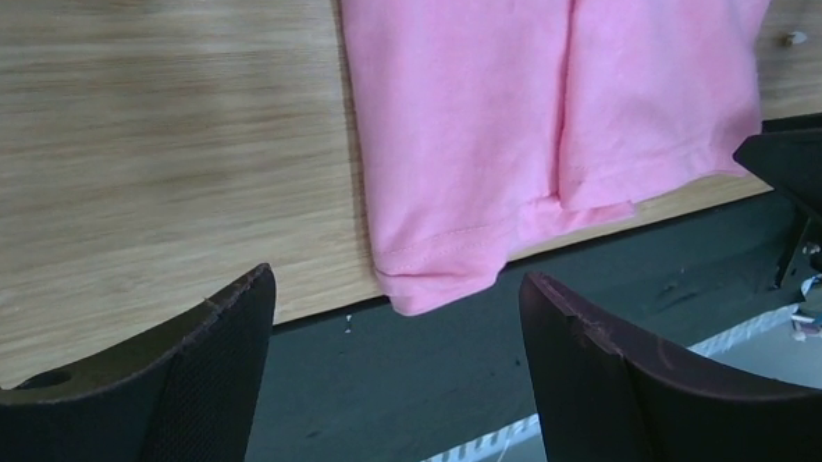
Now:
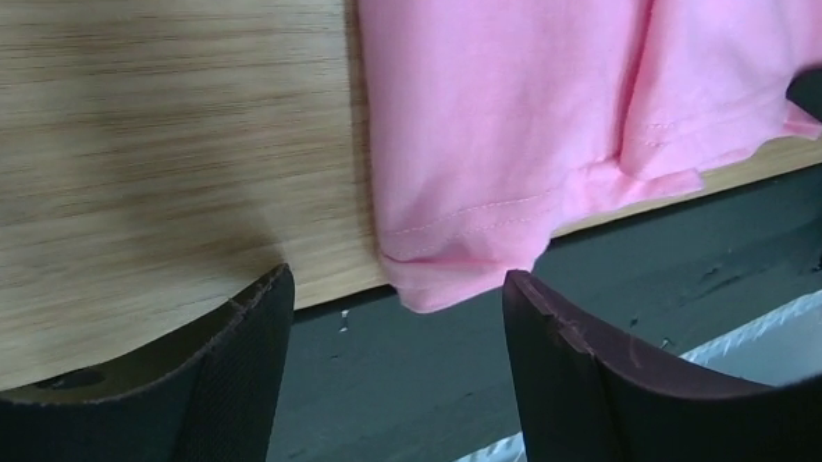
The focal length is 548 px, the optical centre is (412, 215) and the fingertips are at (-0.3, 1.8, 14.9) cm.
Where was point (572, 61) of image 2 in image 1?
[513, 124]
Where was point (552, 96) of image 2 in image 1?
[500, 150]
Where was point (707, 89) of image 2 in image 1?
[624, 141]
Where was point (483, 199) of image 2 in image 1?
[451, 227]
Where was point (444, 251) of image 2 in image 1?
[423, 267]
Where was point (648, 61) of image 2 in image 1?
[567, 120]
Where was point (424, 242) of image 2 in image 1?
[407, 261]
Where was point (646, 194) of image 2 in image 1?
[588, 221]
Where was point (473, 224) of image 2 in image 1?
[444, 247]
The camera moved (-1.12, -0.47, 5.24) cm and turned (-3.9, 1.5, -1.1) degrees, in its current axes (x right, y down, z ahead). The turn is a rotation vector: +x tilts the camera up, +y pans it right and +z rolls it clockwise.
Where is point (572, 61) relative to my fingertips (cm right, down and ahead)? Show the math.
In image 1: (513, 124)
Lens distortion: small
Without the rotation = (513, 124) rotated by (3.9, -1.5, 1.1) degrees = (502, 88)
Parallax in x = 502 − 572 = -70 px
Pixels from centre = 502 − 412 = 90 px
Depth = (focal length × move right − pixels from centre × move ahead) / parallax = (548 × (-1.12) − 90 × 5.24) / (-70) = (-613.76 − 471.6) / (-70) = -1085.36 / (-70) = 15.5 cm
Right of the camera = (x − centre x) × depth / focal length = (572 − 412) × 15.5 / 548 = 4.5 cm
Down from the camera = (y − centre y) × depth / focal length = (61 − 215) × 15.5 / 548 = -4.4 cm
From the fingertips = (right, down, depth) − fingertips = (4.5, -4.4, 15.5) − (-0.3, 1.8, 14.9) = (4.8, -6.2, 0.6) cm
Between the fingers? no
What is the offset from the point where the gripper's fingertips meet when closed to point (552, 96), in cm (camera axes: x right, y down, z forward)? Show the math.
In image 1: (500, 150)
Lens distortion: small
Without the rotation = (500, 150) rotated by (3.9, -1.5, 1.1) degrees = (488, 114)
Parallax in x = 488 − 552 = -64 px
Pixels from centre = 488 − 412 = 76 px
Depth = (focal length × move right − pixels from centre × move ahead) / parallax = (548 × (-1.12) − 76 × 5.24) / (-64) = (-613.76 − 398.24) / (-64) = -1012 / (-64) = 15.8 cm
Right of the camera = (x − centre x) × depth / focal length = (552 − 412) × 15.8 / 548 = 4.0 cm
Down from the camera = (y − centre y) × depth / focal length = (96 − 215) × 15.8 / 548 = -3.4 cm
From the fingertips = (right, down, depth) − fingertips = (4.0, -3.4, 15.8) − (-0.3, 1.8, 14.9) = (4.3, -5.2, 0.9) cm
Between the fingers? no
